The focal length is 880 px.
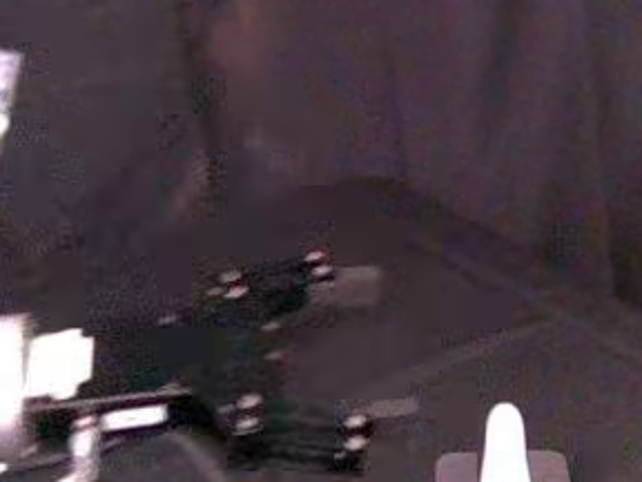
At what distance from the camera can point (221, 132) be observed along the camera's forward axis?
2.754 feet

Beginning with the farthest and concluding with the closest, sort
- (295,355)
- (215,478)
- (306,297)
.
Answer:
1. (295,355)
2. (215,478)
3. (306,297)

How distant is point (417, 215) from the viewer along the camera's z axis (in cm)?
81.0

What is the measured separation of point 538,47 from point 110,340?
59.1 centimetres

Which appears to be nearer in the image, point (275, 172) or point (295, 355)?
point (295, 355)

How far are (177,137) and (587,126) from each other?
0.407 m

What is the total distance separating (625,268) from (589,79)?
0.693 feet

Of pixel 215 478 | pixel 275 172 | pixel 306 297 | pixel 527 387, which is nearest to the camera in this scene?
pixel 306 297

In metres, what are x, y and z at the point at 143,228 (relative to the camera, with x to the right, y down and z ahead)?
(-0.161, -0.014, 0.846)

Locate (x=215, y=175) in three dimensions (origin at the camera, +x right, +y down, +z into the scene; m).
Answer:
(-0.098, -0.064, 0.854)

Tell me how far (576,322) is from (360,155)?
13.96 inches

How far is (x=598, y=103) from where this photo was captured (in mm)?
860

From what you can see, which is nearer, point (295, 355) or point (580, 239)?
point (295, 355)

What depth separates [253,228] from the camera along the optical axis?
81.9cm

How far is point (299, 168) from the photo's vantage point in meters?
0.879

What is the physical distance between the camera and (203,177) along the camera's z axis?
0.850 meters

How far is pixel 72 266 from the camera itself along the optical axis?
31.34 inches

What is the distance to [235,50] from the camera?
0.808 metres

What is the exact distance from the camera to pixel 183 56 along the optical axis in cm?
79.5

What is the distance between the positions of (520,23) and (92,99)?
0.403 metres

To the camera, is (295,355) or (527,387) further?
(295,355)

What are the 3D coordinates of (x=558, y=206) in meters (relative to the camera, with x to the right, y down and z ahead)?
(0.252, -0.036, 0.912)

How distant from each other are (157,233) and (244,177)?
97 millimetres
